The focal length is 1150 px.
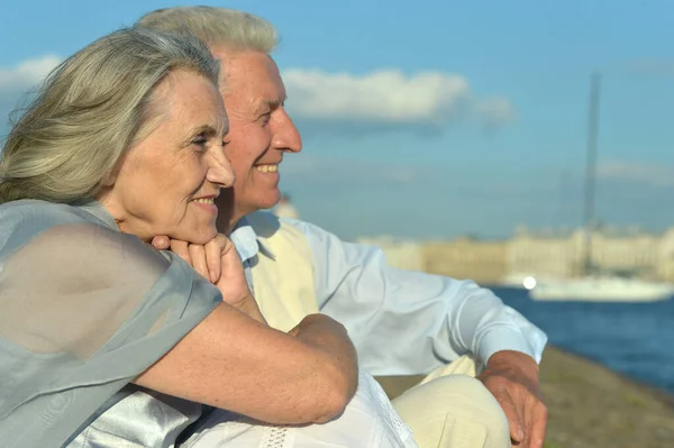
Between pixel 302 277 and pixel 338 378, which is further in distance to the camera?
pixel 302 277

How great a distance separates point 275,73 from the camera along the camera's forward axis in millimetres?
3150

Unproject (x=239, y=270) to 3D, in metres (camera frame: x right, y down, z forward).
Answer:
(-0.20, 0.10, 2.37)

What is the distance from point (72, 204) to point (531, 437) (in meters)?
1.31

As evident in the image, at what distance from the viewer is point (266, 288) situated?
307cm

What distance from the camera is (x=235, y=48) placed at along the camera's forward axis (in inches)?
122

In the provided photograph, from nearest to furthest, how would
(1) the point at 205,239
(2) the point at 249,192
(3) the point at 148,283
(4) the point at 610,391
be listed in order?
1. (3) the point at 148,283
2. (1) the point at 205,239
3. (2) the point at 249,192
4. (4) the point at 610,391

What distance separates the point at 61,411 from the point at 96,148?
47 cm

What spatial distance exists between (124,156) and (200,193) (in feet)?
0.66

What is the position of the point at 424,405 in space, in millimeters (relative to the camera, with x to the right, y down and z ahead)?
(185, 388, 2439)

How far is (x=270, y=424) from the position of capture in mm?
2119

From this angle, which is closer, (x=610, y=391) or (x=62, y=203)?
(x=62, y=203)

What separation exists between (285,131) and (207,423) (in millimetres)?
1124

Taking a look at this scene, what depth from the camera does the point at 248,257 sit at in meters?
3.02

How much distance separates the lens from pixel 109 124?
2.05m

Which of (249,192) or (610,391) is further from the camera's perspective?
(610,391)

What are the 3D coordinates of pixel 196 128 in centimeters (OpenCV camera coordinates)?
(-27, -18, 219)

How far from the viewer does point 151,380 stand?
195cm

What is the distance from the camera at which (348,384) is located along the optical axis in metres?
2.11

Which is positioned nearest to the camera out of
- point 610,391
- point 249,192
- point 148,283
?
point 148,283

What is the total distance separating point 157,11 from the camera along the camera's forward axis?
305cm

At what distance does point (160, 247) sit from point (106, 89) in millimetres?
348

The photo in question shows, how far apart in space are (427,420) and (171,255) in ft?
2.36
